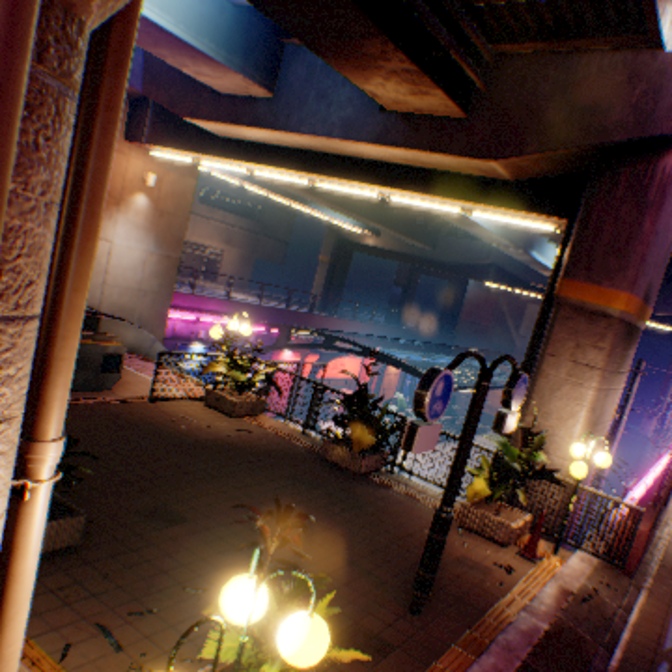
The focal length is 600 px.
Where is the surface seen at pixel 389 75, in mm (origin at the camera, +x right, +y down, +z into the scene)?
(1062, -4853, 11670)

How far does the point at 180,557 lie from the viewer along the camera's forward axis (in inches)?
290

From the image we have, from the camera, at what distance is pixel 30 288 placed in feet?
7.34

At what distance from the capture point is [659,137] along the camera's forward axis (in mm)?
10499

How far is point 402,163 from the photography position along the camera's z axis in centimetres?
1488

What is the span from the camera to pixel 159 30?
521 inches

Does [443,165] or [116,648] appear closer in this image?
[116,648]

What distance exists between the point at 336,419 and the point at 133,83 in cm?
1249

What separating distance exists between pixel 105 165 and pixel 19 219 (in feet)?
2.36

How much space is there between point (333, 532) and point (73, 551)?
3.67m

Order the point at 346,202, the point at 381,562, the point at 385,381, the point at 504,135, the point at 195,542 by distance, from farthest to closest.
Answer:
the point at 385,381
the point at 346,202
the point at 504,135
the point at 381,562
the point at 195,542

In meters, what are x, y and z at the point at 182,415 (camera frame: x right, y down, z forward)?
(-3.31, 1.79, 13.32)

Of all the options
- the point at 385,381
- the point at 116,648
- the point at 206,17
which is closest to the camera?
the point at 116,648

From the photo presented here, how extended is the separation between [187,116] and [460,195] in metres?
8.19

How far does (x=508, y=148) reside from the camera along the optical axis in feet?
39.5

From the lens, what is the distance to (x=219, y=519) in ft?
28.3

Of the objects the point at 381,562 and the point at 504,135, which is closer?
the point at 381,562

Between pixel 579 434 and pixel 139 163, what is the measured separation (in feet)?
57.6

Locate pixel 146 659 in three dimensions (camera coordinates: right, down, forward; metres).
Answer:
(-1.73, 3.00, 5.44)

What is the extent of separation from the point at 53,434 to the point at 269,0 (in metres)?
9.13

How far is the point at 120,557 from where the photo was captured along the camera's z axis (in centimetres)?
709

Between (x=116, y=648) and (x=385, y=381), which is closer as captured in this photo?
(x=116, y=648)

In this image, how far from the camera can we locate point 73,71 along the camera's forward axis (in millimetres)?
2193
